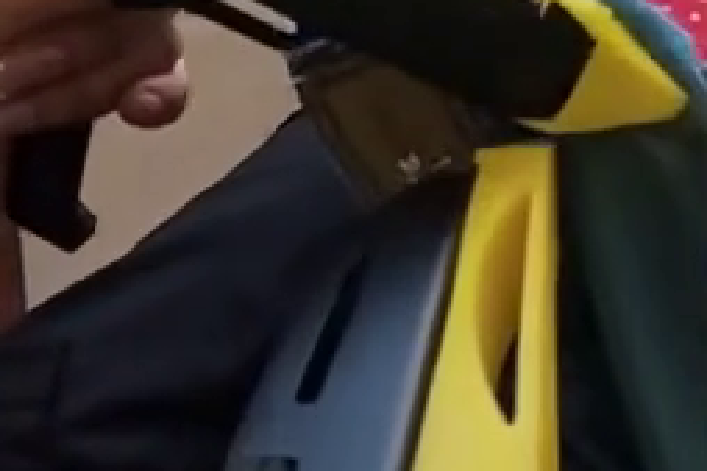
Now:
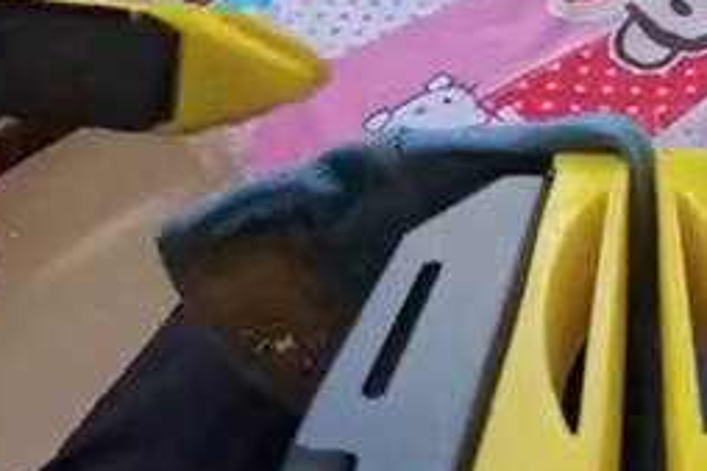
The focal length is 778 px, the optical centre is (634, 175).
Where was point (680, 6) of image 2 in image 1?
out of view
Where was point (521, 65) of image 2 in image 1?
out of view
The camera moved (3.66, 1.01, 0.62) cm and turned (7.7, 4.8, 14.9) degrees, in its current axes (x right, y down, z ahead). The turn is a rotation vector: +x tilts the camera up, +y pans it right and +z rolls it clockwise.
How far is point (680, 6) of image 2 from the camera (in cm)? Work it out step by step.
Same point in image 1: out of view, so can't triangulate
Depth ≈ 62.2 cm
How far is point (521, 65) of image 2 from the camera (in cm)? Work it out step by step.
Same point in image 1: out of view, so can't triangulate
Depth ≈ 56.5 cm
